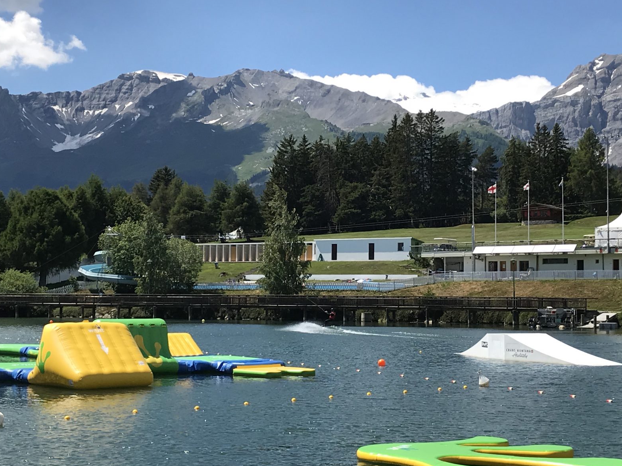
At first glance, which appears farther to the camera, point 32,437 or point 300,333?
point 300,333

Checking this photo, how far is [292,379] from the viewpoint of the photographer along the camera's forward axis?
40.7 m

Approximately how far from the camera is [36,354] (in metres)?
48.3

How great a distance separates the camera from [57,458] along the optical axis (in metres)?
23.0

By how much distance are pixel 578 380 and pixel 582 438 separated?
50.5 feet

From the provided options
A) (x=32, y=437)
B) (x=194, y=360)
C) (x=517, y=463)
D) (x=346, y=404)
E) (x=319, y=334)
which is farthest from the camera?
(x=319, y=334)

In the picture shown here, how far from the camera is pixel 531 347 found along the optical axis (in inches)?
1981

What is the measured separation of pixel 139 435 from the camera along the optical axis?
2620cm

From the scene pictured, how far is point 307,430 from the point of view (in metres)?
27.7

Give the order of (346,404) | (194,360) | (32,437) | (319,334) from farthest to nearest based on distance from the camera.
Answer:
(319,334), (194,360), (346,404), (32,437)

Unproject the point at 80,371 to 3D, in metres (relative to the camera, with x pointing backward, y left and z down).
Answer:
(-35.23, 9.77, 5.87)

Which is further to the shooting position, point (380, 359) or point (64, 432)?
point (380, 359)

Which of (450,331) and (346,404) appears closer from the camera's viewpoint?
(346,404)

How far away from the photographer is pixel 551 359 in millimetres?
49165

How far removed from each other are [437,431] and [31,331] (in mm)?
56519

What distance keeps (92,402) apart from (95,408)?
1414 millimetres

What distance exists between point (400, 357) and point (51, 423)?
28.9 metres

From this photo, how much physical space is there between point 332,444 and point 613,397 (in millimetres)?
15976

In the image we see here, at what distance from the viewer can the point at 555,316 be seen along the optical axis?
78.9 meters

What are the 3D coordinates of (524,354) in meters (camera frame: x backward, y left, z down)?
(-50.32, -12.90, 7.39)

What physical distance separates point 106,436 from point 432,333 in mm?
49993

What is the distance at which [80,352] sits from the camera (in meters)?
36.1

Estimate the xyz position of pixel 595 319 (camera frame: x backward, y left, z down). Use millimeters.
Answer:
(-77189, -26362, 8014)
